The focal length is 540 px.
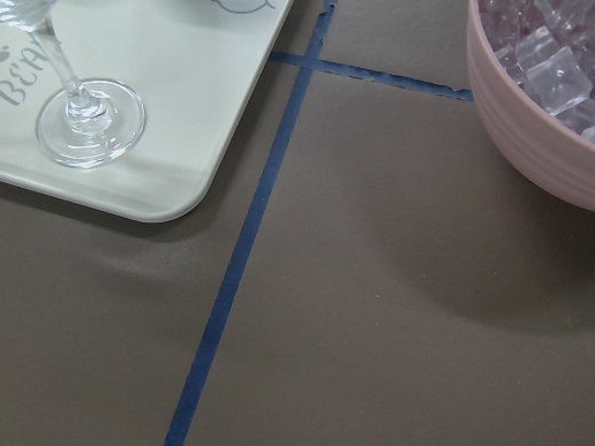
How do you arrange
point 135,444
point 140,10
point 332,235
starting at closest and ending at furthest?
point 135,444 → point 332,235 → point 140,10

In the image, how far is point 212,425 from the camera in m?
0.27

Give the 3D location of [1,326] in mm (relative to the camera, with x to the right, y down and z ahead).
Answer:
(-163, 58, 299)

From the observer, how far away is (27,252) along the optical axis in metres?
0.32

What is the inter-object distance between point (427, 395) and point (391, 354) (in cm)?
2.8

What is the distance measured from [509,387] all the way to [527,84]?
15.6 cm

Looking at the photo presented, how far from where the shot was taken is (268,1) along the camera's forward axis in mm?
403

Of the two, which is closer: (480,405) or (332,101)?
(480,405)

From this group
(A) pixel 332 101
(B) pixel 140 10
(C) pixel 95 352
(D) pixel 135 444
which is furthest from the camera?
(B) pixel 140 10

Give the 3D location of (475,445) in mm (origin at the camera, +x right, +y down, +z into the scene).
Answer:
(90, 112, 264)

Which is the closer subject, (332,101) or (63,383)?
(63,383)

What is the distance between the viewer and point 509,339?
0.29m

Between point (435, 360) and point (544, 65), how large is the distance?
16.1 cm

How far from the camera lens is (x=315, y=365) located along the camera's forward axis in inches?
11.20

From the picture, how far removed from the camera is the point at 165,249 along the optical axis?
1.040 feet

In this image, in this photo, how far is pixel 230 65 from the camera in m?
0.38

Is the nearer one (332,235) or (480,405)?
(480,405)

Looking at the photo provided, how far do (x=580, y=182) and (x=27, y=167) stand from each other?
1.044 ft

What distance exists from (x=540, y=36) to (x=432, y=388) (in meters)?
0.19

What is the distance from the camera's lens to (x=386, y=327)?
0.29m

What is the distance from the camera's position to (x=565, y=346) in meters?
0.28

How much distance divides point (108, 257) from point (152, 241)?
0.03 meters

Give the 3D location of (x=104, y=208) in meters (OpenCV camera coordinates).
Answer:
(-0.115, -0.009, 0.323)
